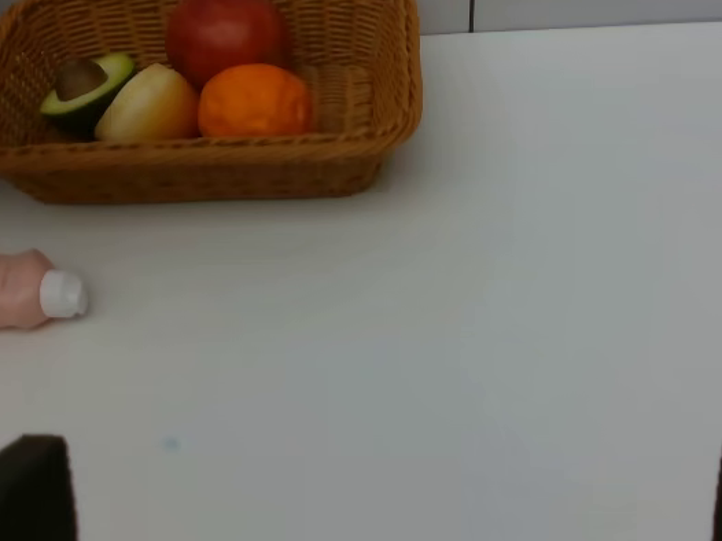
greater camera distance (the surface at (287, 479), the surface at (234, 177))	The surface at (234, 177).
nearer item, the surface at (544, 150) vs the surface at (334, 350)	The surface at (334, 350).
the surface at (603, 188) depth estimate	0.524 m.
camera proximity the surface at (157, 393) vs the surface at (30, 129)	The surface at (157, 393).
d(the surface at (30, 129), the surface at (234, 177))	0.170 m.
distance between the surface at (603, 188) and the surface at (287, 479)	0.273 m.
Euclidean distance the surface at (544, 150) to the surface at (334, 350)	0.214 m.
